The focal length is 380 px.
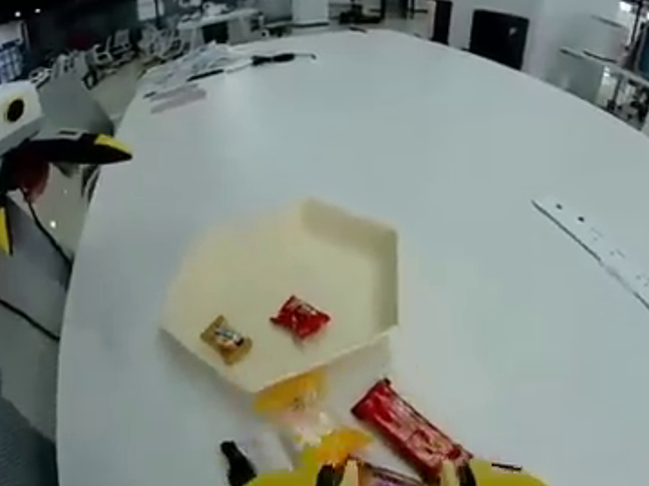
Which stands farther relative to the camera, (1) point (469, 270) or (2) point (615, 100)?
(2) point (615, 100)

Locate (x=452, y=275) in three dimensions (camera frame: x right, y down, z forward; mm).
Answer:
(121, 30, 346)

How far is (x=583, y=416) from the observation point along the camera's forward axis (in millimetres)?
216

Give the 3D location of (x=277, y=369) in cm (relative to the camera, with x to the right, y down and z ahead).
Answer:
(-3.8, 9.4, 27.7)

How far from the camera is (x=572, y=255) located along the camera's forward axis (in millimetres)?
356

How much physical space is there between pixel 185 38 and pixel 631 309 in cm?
599.8

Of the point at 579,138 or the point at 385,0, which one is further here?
the point at 385,0

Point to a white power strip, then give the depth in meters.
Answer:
[622,273], 0.327 meters

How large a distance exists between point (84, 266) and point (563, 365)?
1.736 ft

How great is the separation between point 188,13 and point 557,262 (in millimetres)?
6697

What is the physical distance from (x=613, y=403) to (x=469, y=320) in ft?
0.48

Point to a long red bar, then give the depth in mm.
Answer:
[409, 423], 224 mm

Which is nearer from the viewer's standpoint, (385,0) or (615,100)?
(615,100)

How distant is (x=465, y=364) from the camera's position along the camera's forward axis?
0.27 metres

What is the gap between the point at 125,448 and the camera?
0.771 ft

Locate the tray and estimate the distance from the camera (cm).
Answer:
[351, 237], 37.6 cm

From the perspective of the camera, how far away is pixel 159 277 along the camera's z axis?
1.251ft

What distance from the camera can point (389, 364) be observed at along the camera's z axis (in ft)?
0.91

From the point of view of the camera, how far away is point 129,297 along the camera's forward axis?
363mm

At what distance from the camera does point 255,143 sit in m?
0.62
